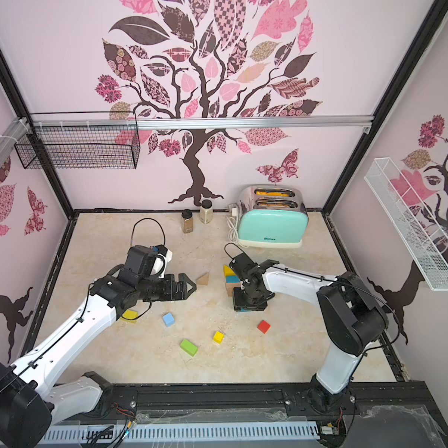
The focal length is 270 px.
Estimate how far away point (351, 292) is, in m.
0.540
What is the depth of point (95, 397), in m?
0.622
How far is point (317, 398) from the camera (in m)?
0.664
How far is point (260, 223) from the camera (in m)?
1.002
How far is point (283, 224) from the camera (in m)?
1.018
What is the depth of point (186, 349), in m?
0.840
